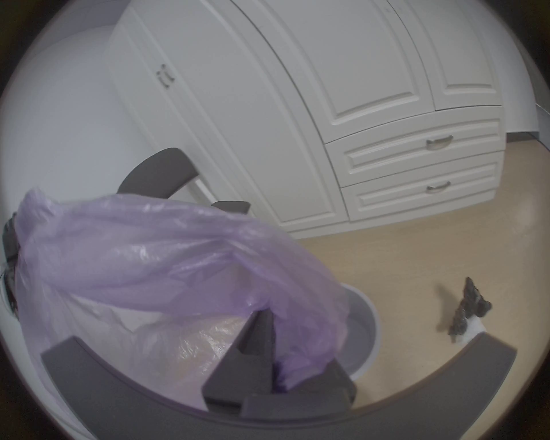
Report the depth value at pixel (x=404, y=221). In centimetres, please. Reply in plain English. In camera coordinates, pixel (x=404, y=221) has a depth of 54.5 cm.
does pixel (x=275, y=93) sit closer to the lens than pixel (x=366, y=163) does yep
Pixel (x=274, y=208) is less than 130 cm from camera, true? yep
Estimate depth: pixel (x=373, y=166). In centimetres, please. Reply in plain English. Pixel (x=373, y=166) appears at a camera distance of 44.5 cm.
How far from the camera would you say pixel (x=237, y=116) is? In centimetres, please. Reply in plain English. Looking through the camera, pixel (x=237, y=116) is about 46.5 cm away.
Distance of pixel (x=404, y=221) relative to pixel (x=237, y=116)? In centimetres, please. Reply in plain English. Pixel (x=237, y=116) and pixel (x=404, y=221) are 83.0 cm apart.
